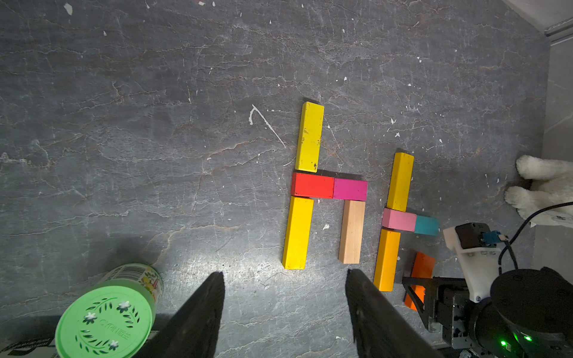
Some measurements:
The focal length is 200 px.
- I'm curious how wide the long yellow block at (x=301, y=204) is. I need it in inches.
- Close to 1.3 in.
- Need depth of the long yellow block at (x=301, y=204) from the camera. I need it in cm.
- It's about 27.2 cm away.
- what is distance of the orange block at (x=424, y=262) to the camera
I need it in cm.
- 35.3 cm.
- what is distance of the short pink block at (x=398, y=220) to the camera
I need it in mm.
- It's roughly 330 mm from the lens.
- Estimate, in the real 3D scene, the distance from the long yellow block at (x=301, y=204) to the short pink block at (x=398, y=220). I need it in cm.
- They're about 17.9 cm apart.
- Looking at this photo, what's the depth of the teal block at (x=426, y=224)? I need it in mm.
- That's 354 mm.
